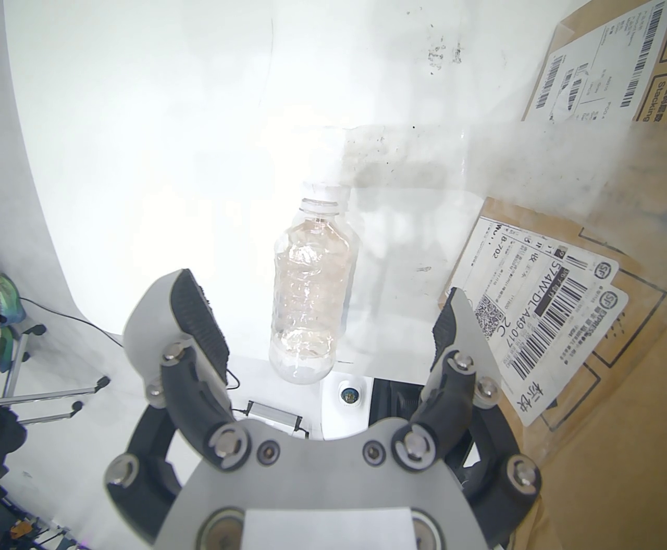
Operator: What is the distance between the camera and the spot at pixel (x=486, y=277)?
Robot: 6.8 inches or so.
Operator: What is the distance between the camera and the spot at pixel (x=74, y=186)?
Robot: 9.6 inches or so.
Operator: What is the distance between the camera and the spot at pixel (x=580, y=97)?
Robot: 4.5 inches or so.
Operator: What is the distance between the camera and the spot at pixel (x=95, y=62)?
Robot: 7.6 inches or so.
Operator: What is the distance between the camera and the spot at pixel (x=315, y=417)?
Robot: 48.5 inches or so.
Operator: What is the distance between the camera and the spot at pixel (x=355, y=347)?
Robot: 11.1 inches or so.
